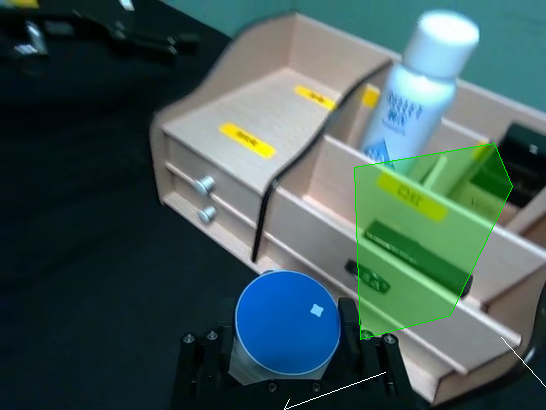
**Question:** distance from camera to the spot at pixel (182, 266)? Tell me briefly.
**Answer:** That's 0.273 m.

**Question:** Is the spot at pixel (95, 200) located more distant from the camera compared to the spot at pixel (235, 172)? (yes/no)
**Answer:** Yes

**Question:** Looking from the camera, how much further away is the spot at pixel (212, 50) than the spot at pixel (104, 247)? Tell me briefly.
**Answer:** by 0.285 m

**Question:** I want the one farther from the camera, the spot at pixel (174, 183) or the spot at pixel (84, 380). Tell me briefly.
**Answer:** The spot at pixel (174, 183) is deeper.

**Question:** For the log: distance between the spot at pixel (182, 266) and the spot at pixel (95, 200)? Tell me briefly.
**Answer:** Somewhere around 0.109 m.

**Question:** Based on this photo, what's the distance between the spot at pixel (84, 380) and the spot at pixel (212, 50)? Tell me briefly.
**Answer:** Just about 0.509 m.

